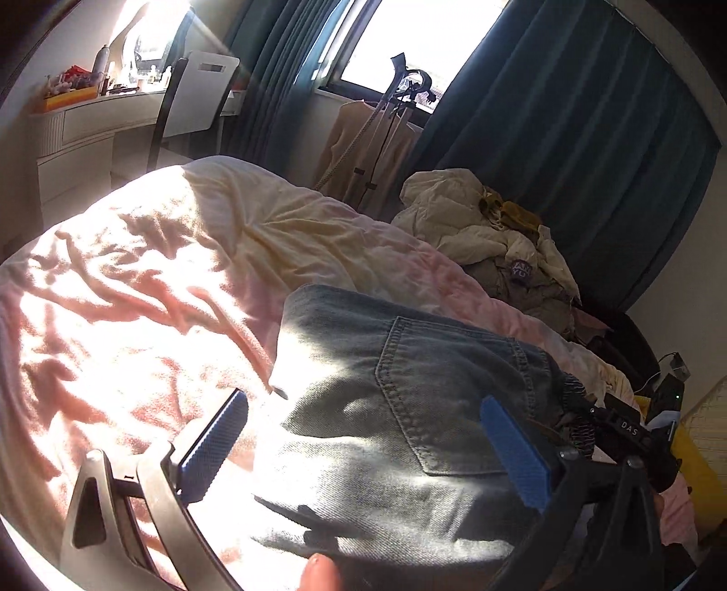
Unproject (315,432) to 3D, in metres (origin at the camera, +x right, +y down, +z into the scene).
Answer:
(-0.028, 0.073, 0.154)

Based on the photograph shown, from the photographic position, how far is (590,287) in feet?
4.303

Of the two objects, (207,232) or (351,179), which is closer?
(207,232)

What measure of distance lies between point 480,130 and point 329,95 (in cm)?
79.8

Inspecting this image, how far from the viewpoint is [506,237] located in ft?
3.117

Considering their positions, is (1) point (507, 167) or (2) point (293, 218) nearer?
(2) point (293, 218)

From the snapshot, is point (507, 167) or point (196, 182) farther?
point (507, 167)

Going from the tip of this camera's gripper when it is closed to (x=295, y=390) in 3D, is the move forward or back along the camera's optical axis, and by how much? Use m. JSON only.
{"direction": "forward", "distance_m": 0.040}

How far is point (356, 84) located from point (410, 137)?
495 millimetres

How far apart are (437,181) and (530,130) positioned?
66.5cm

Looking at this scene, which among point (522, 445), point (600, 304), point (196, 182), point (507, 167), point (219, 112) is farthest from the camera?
point (600, 304)

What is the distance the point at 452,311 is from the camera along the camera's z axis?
41.2 cm

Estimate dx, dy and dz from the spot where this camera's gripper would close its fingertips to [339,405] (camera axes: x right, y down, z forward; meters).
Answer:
(-0.014, 0.025, 0.035)

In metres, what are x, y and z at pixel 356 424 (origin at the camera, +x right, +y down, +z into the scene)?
(-0.003, 0.070, 0.160)

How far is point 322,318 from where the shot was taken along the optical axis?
0.222m

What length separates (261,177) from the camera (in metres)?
0.447

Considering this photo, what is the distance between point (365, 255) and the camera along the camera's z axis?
1.368 feet

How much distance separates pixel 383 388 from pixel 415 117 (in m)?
1.448

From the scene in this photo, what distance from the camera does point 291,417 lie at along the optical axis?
158 millimetres

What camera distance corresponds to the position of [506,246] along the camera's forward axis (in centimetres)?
93.5

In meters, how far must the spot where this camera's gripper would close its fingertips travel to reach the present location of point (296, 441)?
0.059

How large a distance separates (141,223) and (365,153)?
1.129 m

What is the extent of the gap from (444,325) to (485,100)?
4.295 ft

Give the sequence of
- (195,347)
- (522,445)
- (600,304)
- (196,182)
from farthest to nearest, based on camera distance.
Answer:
1. (600,304)
2. (196,182)
3. (195,347)
4. (522,445)

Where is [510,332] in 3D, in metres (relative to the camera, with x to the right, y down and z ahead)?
(0.262, 0.039, 0.442)

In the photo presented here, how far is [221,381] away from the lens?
0.666ft

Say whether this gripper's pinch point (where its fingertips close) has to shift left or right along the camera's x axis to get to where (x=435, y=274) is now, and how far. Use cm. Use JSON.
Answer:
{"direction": "right", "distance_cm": 12.4}
